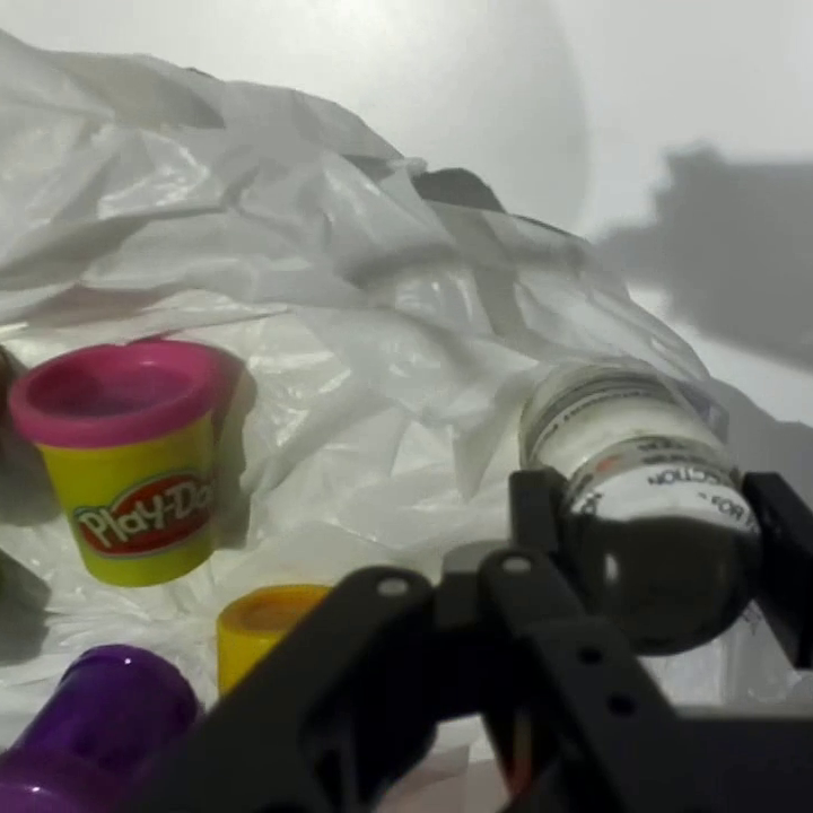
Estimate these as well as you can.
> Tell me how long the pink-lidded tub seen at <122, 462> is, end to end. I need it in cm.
6.4
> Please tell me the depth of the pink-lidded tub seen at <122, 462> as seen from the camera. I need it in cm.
20.6
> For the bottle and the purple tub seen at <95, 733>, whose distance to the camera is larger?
purple tub
